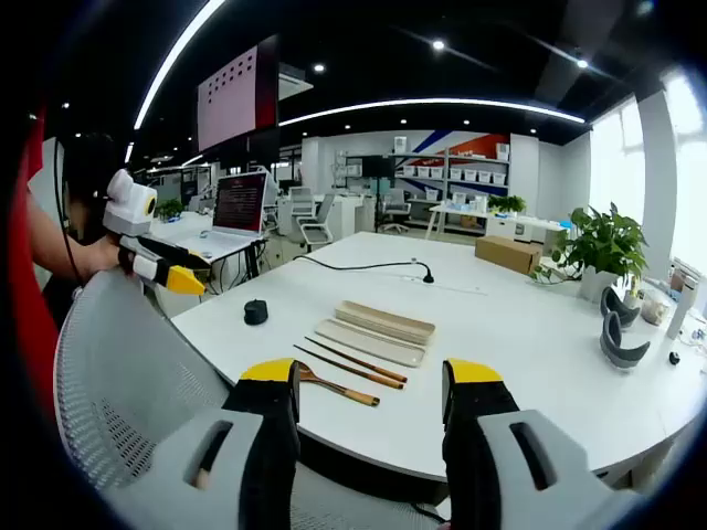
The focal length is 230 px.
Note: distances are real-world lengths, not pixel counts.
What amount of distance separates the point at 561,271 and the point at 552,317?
0.288 meters

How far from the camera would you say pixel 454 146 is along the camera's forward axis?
565.4 cm

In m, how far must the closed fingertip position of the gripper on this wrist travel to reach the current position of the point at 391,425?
0.230

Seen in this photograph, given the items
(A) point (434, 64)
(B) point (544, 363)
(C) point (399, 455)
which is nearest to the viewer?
(C) point (399, 455)

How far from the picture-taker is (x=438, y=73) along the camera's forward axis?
114.72 inches

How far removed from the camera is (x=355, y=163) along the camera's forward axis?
21.233ft

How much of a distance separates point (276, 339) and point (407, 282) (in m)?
0.454

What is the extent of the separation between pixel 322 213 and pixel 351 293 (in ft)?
8.687

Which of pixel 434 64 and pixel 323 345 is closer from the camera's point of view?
pixel 323 345

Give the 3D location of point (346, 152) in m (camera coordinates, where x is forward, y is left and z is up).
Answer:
(6.396, 0.601, 3.063)

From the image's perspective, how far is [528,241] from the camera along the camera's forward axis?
13.322ft

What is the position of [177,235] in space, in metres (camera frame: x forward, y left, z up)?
(1.508, 1.625, 0.179)

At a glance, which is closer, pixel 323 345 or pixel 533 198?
pixel 323 345

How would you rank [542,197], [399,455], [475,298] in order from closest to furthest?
[399,455] → [475,298] → [542,197]

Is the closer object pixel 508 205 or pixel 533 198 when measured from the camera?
pixel 508 205

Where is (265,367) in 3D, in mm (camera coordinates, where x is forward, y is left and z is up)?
(92, 47, -51)

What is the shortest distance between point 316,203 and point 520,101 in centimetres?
448.5

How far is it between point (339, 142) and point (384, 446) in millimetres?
7355

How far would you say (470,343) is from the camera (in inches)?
17.42

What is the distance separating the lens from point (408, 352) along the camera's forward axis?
16.62 inches

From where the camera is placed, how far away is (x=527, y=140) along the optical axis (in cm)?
456.4

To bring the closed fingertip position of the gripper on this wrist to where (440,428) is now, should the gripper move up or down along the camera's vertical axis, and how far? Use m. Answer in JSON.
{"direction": "down", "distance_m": 0.190}

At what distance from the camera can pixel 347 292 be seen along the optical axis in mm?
676

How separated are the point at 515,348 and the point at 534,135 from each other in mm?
6794

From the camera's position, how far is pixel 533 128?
171.63 inches

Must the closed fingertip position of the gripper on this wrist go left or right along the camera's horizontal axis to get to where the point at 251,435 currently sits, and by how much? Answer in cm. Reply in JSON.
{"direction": "left", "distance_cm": 4.6}

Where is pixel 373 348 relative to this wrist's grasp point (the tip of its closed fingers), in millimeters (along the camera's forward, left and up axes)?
(310, -3, -127)
